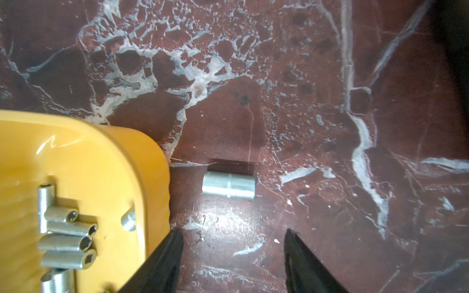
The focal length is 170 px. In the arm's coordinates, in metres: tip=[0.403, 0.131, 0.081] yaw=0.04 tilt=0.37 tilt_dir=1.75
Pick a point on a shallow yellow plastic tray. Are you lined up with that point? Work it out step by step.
Shallow yellow plastic tray: pixel (89, 157)
Spot straight below the gripper: (234, 200)
Gap right in the image ≈ -0.148 m
Gap up in the image ≈ 0.030 m
Image right, in the arm's axes = (cos(yaw), sin(yaw)) = (cos(0.04), sin(0.04)) = (0.999, 0.040)
Image up, in the arm's axes = (-sin(yaw), cos(yaw)) = (-0.040, 0.999)
Move = gap right × image right + gap up × image up = -0.148 × (0.999, 0.040) + 0.030 × (-0.040, 0.999) = (-0.149, 0.024) m
Goal = tip + move = (0.403, 0.131) + (-0.149, 0.024) = (0.254, 0.155) m
Length of the move = √((-0.149)² + 0.024²) = 0.151 m
Lined up (within 0.02 m)? 0.151 ≥ 0.02, so no
